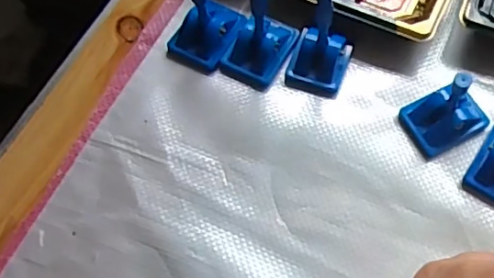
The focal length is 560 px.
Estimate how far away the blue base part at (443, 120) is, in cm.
31.4
